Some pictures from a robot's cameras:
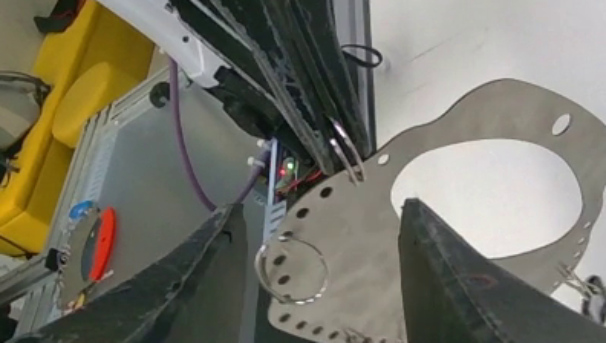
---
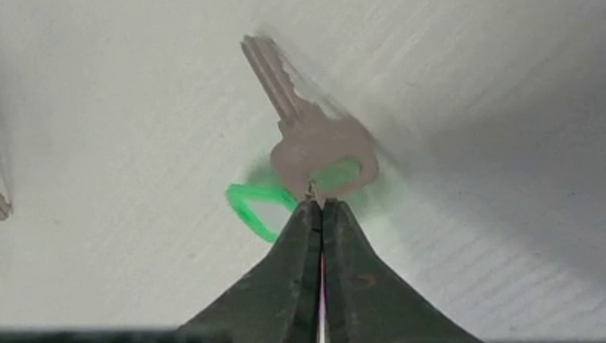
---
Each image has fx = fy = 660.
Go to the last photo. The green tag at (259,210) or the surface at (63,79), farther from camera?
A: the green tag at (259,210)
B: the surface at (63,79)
B
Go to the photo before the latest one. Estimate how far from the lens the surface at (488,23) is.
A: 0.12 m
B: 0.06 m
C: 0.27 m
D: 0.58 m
D
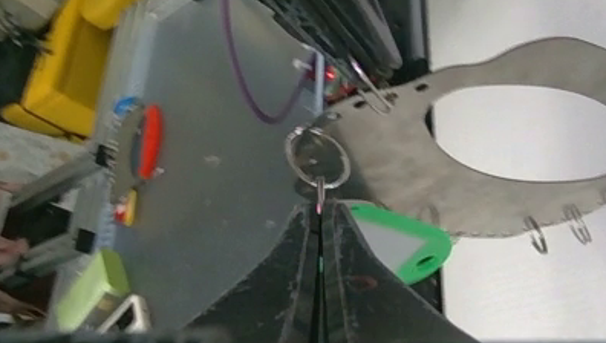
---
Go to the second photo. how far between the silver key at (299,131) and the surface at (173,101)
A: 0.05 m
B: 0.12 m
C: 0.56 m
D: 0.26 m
A
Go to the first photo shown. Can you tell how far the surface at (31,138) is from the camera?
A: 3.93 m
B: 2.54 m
B
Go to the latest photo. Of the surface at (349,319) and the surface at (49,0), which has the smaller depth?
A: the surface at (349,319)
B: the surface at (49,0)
A
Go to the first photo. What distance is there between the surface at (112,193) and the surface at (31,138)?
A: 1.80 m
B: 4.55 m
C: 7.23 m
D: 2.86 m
A
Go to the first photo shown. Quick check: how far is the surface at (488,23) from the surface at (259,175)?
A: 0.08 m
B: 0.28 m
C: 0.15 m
B
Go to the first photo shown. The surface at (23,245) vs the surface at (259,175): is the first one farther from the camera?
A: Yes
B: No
A
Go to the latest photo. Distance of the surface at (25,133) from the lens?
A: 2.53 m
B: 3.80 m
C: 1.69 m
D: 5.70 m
A
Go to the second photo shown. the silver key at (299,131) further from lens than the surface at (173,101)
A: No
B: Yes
A
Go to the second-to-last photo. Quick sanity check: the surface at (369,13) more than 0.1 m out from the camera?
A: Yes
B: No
A
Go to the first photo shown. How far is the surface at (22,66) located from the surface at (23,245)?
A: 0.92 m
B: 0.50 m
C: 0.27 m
A
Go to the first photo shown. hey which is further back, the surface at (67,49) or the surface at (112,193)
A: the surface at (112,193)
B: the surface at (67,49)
B
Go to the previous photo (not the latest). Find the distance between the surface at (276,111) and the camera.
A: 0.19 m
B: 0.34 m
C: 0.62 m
A
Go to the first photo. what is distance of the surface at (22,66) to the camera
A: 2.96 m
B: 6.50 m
A
